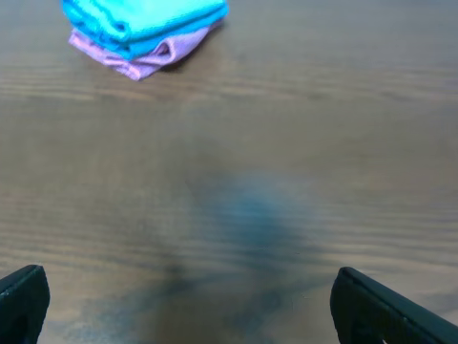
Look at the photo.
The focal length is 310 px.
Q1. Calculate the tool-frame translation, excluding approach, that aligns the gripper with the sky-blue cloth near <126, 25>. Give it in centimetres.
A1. left 5.9 centimetres and up 6.9 centimetres

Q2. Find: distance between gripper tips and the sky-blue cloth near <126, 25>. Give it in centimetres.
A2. 27.5 centimetres

